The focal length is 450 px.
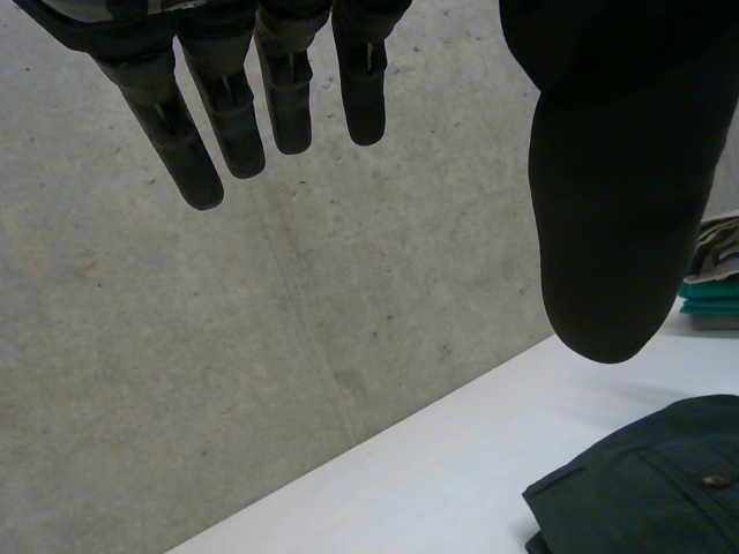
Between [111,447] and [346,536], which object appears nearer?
[346,536]

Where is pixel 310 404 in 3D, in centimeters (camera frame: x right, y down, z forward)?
(-9.5, 19.3, 70.8)

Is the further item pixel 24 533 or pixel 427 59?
pixel 427 59

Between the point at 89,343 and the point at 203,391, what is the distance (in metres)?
0.163

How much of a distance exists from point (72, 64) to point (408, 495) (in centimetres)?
71.4

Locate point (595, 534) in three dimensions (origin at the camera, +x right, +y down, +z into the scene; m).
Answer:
(0.149, 0.169, 0.298)

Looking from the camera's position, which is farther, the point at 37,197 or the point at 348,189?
the point at 348,189

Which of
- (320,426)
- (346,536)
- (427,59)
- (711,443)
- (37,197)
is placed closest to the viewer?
(711,443)

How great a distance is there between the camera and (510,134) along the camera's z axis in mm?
885

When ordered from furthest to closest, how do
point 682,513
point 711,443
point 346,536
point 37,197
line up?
point 37,197
point 346,536
point 711,443
point 682,513

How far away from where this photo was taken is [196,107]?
673 millimetres

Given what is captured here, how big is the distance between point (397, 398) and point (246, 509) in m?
0.285

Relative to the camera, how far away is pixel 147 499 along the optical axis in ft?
2.022

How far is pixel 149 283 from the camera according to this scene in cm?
63.3

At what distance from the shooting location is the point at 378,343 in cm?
75.6

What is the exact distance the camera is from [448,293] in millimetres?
812

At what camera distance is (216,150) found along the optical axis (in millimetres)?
680

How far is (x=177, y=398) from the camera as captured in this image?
63.7cm

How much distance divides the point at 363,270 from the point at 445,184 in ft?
0.745

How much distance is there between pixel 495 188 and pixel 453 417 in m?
0.436

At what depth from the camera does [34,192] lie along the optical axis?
587mm

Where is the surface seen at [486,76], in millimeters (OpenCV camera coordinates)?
(225, -396, 872)

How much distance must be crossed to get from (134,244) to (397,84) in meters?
0.509
